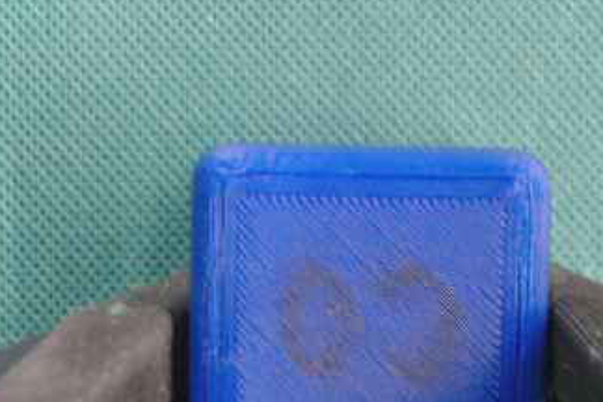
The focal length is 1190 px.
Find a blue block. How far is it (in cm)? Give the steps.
Location: (371, 294)
Edge pixels: (191, 312), (545, 319)
Size in the image = √((545 − 191)² + (319 − 312)²) = 354 px
Real size ≈ 4.0 cm
Depth = focal length × real size ÷ size in the image = 1190 × 4.0 ÷ 354 = 13.4 cm
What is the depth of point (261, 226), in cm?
13.1
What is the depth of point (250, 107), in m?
0.164
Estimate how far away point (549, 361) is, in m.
0.134
